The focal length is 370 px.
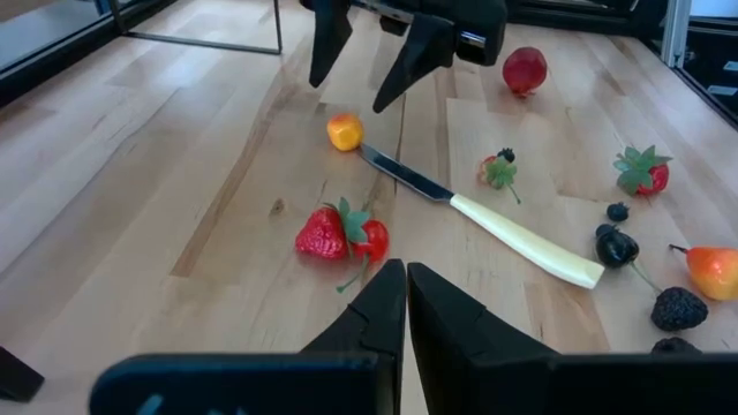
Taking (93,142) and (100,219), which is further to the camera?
(93,142)

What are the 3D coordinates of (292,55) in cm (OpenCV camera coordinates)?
(-9.7, -18.9, 45.2)

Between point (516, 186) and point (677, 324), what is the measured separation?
5.51 inches

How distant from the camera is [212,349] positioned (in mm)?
193

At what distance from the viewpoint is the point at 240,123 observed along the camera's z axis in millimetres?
342

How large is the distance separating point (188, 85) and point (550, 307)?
1.269ft

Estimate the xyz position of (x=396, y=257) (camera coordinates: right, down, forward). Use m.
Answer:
(0.016, 0.031, 0.246)

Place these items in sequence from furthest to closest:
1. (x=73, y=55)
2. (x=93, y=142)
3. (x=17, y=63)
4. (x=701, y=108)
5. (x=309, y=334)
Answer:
1. (x=701, y=108)
2. (x=73, y=55)
3. (x=17, y=63)
4. (x=93, y=142)
5. (x=309, y=334)

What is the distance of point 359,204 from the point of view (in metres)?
0.28

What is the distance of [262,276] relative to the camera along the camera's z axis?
22.8cm

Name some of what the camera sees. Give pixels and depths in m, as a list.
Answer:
- dark cherry (614, 244): 0.245 m
- round dark-red pomegranate (525, 69): 0.404 m
- bumpy blackberry (679, 308): 0.215 m

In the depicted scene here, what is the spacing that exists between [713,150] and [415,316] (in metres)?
0.44

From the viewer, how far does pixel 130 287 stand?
21.6cm

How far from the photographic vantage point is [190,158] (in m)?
0.30

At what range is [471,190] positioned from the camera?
0.30 m

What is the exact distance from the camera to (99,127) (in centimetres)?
32.3

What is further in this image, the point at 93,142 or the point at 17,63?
the point at 17,63

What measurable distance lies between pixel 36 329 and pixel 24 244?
0.07 meters
